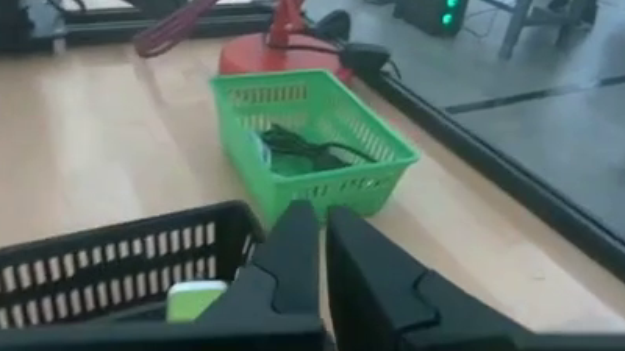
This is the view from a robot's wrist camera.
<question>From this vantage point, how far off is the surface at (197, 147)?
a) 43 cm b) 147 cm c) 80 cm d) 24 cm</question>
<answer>a) 43 cm</answer>
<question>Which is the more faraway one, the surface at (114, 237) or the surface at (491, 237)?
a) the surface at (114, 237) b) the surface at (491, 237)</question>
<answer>b) the surface at (491, 237)</answer>
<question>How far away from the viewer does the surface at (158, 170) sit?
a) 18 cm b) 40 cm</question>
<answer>b) 40 cm</answer>
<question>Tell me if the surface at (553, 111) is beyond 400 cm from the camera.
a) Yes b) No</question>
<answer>b) No</answer>
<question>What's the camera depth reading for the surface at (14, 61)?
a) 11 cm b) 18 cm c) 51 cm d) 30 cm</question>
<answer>c) 51 cm</answer>
